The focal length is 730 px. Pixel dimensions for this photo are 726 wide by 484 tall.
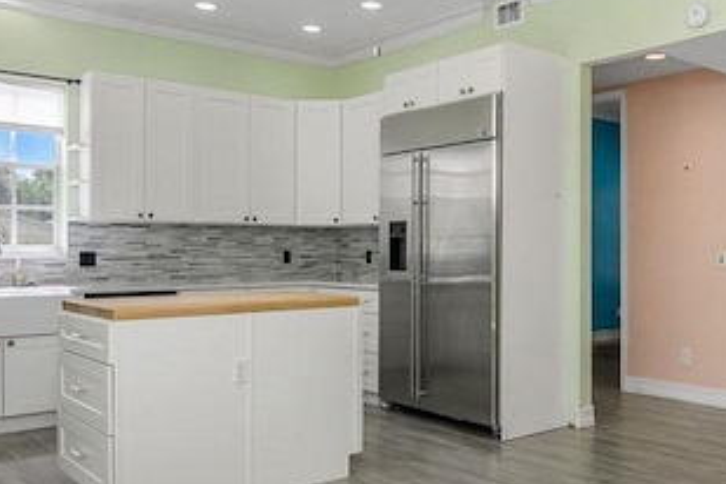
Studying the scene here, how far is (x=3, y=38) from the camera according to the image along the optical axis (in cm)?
562

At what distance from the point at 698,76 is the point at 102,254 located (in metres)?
4.84

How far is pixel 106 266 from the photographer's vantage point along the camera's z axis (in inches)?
233

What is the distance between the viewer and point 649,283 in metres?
5.84

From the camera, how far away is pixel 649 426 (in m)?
4.66

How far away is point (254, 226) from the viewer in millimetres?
6655

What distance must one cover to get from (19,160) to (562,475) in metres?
4.42

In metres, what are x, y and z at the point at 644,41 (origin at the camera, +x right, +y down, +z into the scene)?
(1.70, -1.21, 4.20)

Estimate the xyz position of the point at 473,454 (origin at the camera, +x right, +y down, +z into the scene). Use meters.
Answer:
(0.65, 1.23, 4.15)

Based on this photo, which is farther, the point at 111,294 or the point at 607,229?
the point at 607,229

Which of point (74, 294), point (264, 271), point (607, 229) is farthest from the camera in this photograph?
point (607, 229)

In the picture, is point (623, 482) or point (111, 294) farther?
point (111, 294)

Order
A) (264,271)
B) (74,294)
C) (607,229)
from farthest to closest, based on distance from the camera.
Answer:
(607,229) → (264,271) → (74,294)

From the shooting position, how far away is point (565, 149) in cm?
480

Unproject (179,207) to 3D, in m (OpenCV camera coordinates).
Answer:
(-1.37, -0.26, 5.94)

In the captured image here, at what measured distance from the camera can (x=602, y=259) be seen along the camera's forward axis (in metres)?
8.52

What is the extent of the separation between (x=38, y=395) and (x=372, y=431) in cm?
218

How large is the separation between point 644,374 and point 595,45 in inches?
112

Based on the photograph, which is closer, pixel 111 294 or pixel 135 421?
pixel 135 421

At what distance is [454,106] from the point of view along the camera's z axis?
187 inches

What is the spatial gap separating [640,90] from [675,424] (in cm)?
286

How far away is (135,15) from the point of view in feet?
19.7

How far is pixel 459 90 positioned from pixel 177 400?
2.63 m
